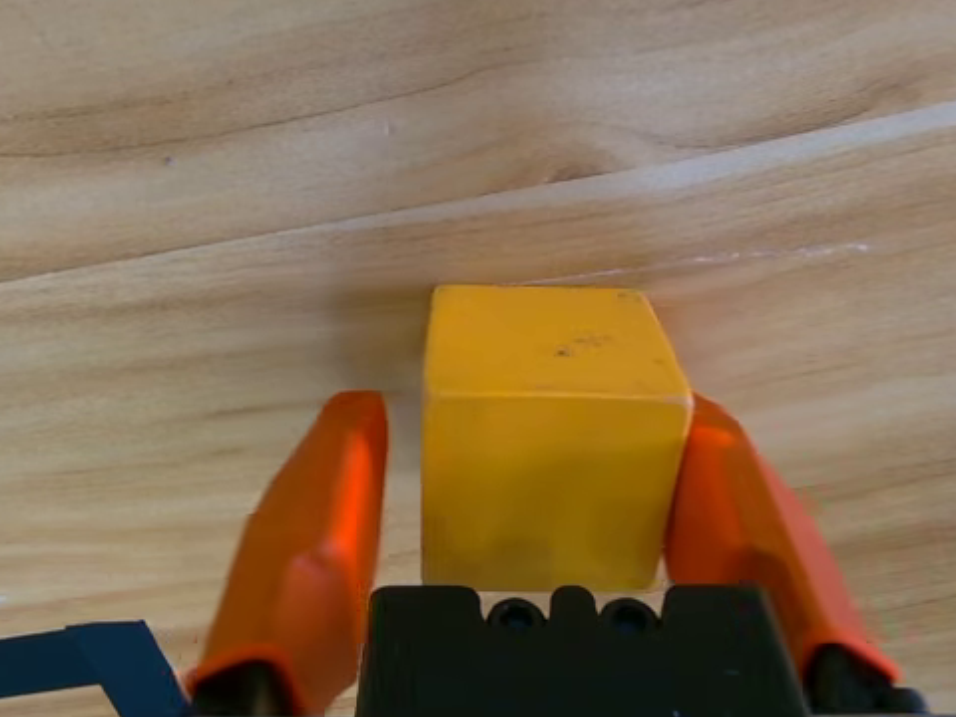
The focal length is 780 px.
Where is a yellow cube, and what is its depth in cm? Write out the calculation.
Pixel: (556, 397)
Opposite edges: (423, 438), (684, 438)
Span in pixels = 684 - 423 = 261 px
Physical span ≈ 3.9 cm
Depth = focal length * physical span / span in pixels = 780 * 3.9 / 261 = 11.7 cm
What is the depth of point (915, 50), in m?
0.13
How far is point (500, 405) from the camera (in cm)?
11.4
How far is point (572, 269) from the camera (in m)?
0.14
